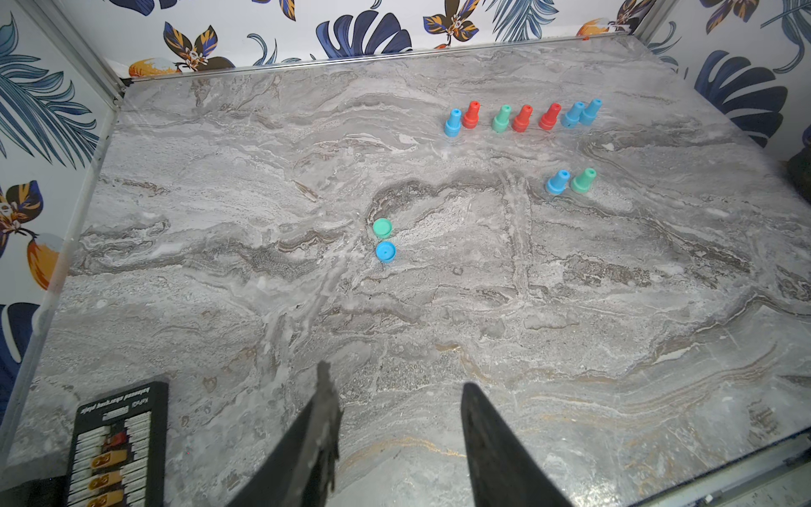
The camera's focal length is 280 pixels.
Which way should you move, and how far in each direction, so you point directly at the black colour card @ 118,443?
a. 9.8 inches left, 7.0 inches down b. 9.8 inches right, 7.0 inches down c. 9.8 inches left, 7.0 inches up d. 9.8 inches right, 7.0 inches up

a. 9.8 inches left, 7.0 inches down

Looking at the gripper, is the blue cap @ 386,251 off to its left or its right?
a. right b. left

b. left

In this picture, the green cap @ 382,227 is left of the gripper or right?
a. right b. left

b. left

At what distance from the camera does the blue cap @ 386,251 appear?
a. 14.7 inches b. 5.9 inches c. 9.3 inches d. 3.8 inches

a. 14.7 inches

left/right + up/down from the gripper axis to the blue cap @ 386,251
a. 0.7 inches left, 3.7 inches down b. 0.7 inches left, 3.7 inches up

a. 0.7 inches left, 3.7 inches down

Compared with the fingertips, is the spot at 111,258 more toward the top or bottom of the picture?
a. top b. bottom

a. top

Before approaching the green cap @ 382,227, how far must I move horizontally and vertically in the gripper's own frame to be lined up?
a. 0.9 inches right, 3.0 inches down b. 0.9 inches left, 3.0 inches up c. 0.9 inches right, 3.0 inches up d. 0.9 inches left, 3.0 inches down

d. 0.9 inches left, 3.0 inches down

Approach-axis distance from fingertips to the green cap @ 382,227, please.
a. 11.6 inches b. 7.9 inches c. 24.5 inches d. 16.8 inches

a. 11.6 inches

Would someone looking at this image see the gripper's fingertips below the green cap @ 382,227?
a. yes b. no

a. yes

